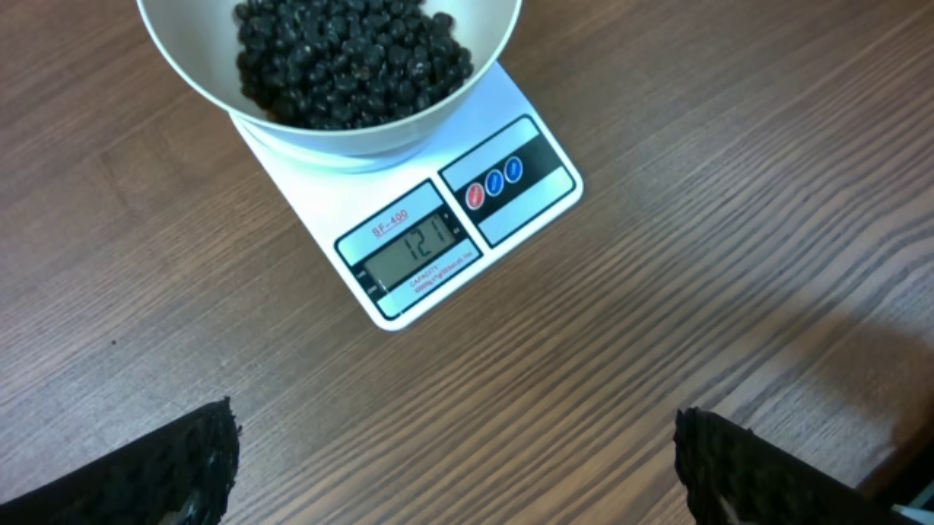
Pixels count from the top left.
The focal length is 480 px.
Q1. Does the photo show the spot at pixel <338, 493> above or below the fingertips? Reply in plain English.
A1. The spot at pixel <338, 493> appears below the fingertips in the photo.

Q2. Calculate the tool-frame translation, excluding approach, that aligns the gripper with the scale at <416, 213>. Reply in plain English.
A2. Move 30 mm left and 22 mm down.

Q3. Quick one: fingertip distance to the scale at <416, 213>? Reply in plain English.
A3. 190 mm from the fingertips.

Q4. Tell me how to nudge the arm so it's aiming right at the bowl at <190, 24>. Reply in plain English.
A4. Shift it 129 mm left and 77 mm up.

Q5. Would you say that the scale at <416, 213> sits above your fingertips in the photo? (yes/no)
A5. Yes.

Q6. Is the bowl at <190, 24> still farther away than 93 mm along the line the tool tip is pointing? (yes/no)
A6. yes

